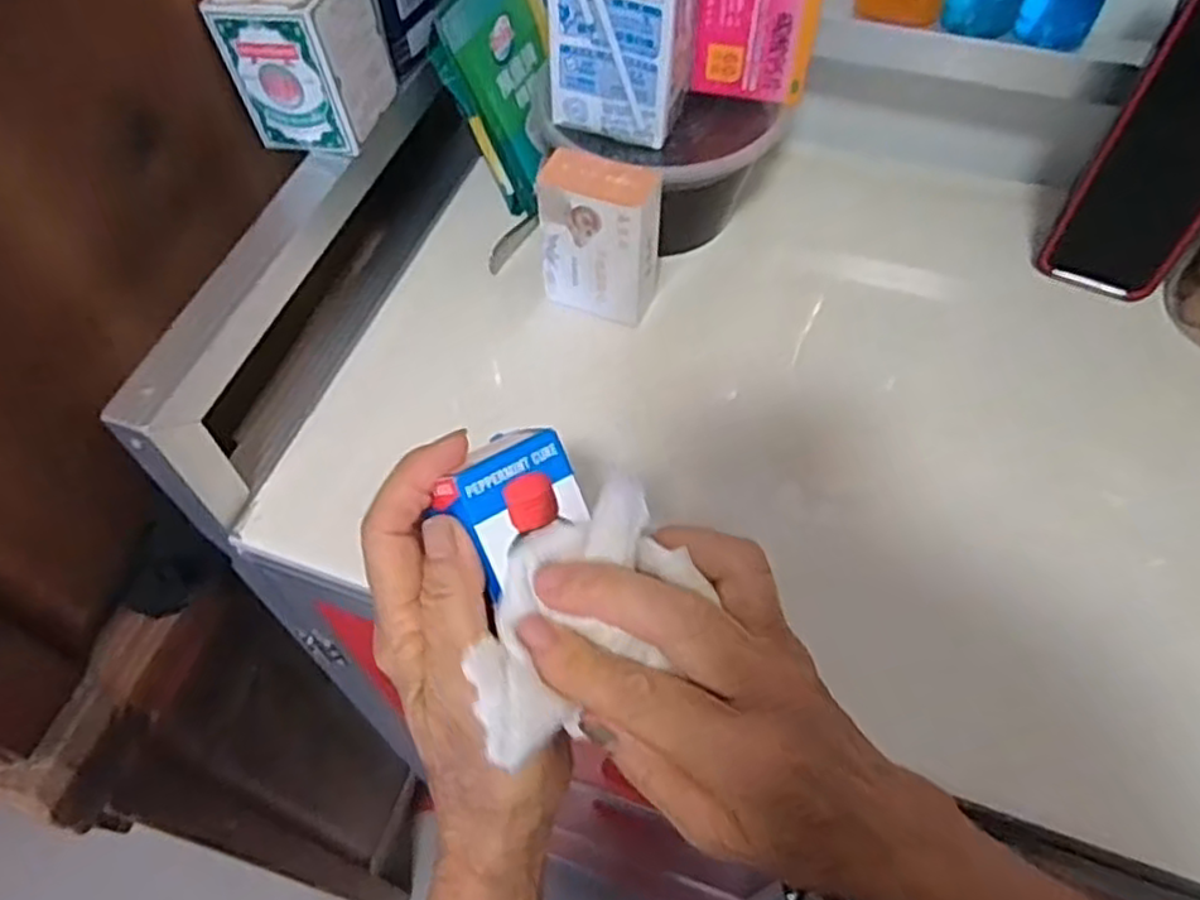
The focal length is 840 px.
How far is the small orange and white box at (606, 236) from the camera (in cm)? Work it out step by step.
Endpoints: (597, 155), (597, 318)
True size ≈ 8.8 cm
Size in pixels = 318 − 155 = 163 px
Distance from the camera = focal length × true size ÷ size in pixels = 840 × 8.8 ÷ 163 = 45.3 cm
